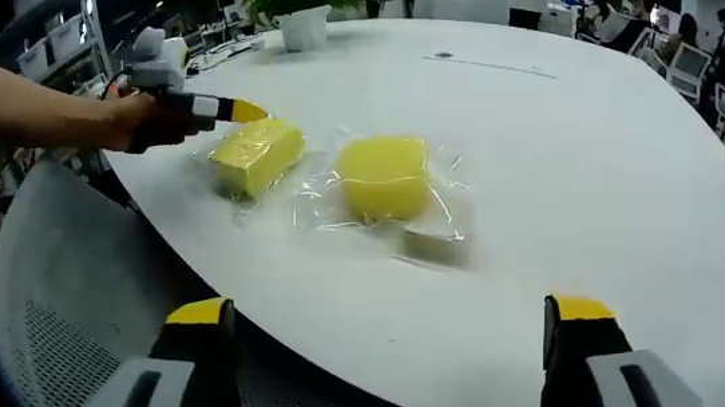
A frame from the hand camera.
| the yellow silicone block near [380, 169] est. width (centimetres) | 6.3 |
